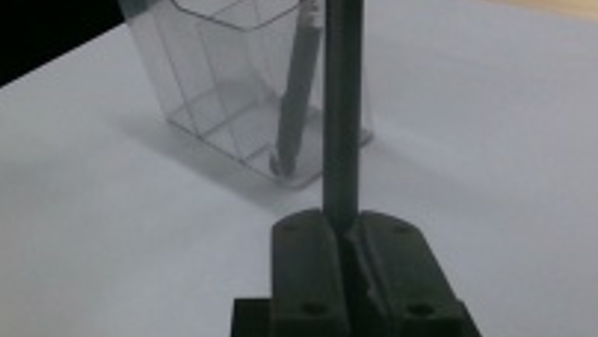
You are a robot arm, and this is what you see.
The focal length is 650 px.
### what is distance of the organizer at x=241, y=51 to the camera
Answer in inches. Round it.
11

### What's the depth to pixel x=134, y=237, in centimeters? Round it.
31

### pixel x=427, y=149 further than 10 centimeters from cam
Yep

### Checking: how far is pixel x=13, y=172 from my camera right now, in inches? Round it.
15

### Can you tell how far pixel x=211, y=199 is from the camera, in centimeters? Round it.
32

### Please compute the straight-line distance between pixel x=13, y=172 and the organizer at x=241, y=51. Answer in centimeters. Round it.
19

